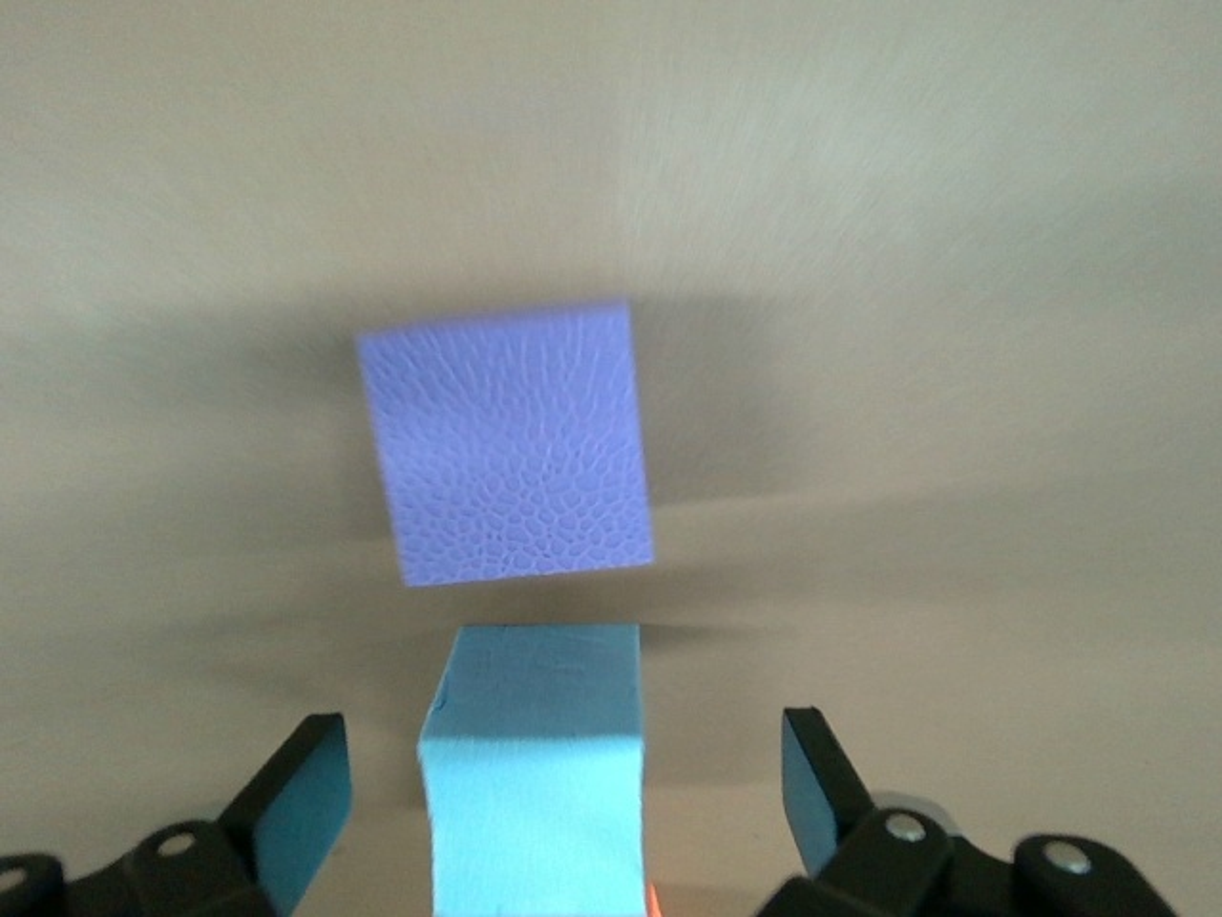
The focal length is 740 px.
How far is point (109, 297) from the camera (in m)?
0.210
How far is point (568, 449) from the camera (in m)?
0.162
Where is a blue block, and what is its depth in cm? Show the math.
Location: (535, 765)
Edges: (422, 770), (642, 770)
Apparent size = 642 - 422 = 220 px
True size ~ 5.2 cm
Depth = focal length * true size / apparent size = 740 * 5.2 / 220 = 17.5 cm
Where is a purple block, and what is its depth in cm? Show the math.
Location: (508, 444)
Edges: (379, 459), (641, 433)
Apparent size = sqrt((641 - 379)**2 + (459 - 433)**2) = 263 px
True size ~ 5.8 cm
Depth = focal length * true size / apparent size = 740 * 5.8 / 263 = 16.3 cm
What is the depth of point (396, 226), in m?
0.205
